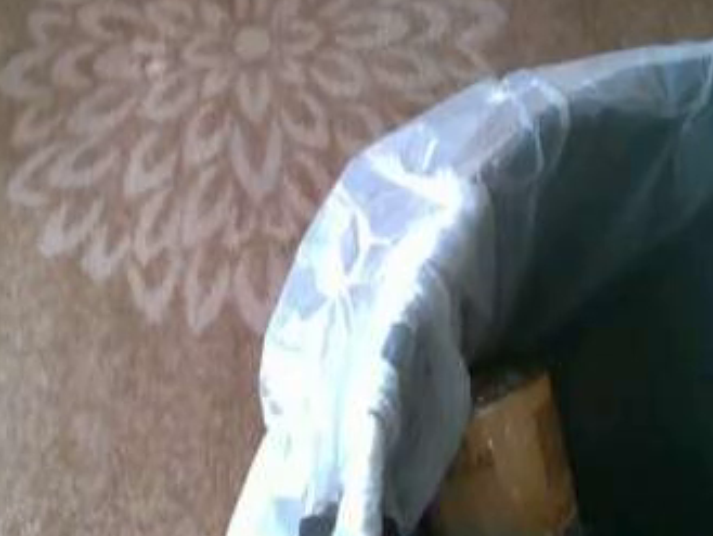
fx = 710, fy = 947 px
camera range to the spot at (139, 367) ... 0.550 m
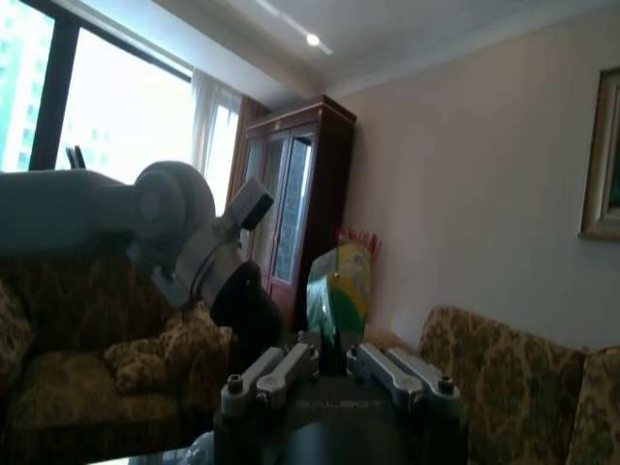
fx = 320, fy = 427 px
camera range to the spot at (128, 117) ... 3.515 m
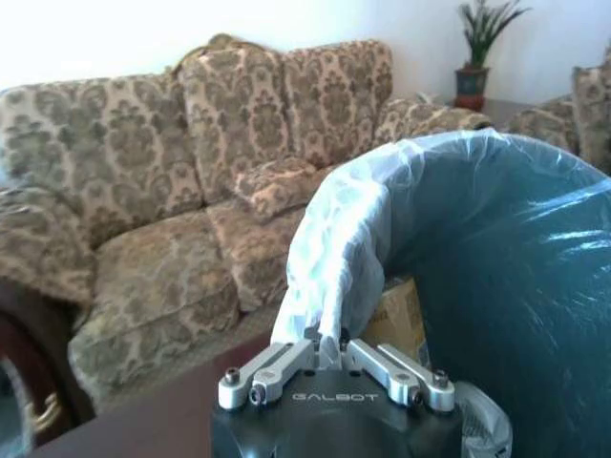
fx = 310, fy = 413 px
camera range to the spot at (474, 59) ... 2.458 m
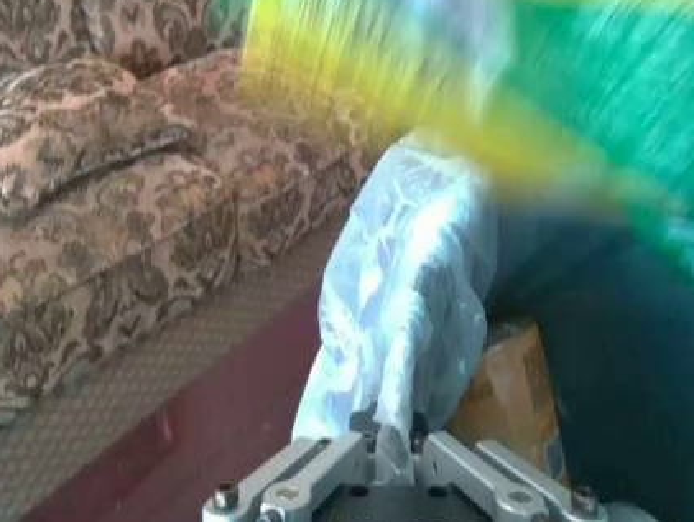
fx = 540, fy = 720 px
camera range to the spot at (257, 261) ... 1.280 m
